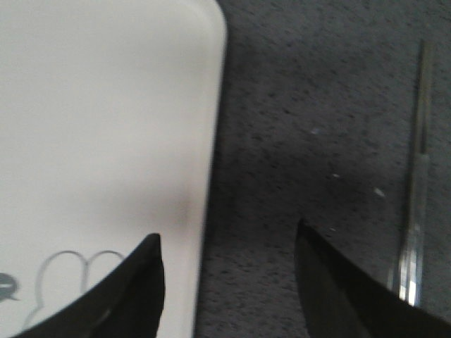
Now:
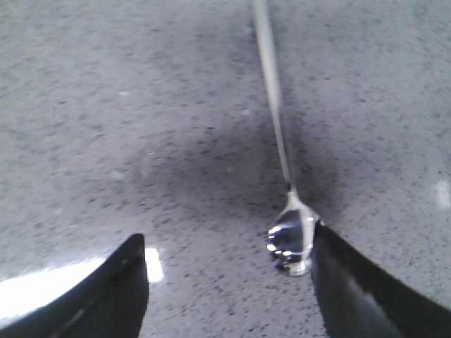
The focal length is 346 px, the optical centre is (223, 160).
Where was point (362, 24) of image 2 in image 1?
out of view
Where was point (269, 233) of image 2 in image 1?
out of view
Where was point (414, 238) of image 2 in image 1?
out of view
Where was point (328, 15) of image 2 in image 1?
out of view
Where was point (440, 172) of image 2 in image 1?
out of view
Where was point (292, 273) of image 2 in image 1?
out of view
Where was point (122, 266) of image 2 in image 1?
on the gripper
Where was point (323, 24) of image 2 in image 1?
out of view
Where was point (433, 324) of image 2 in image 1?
on the gripper
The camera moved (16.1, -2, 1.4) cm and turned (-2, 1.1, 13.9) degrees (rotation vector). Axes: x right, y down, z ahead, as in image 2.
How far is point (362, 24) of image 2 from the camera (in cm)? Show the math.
Same point in image 1: out of view, so can't triangulate
Depth ≈ 23.2 cm
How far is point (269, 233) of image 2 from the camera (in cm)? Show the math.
Same point in image 1: out of view, so can't triangulate
Depth ≈ 22.0 cm
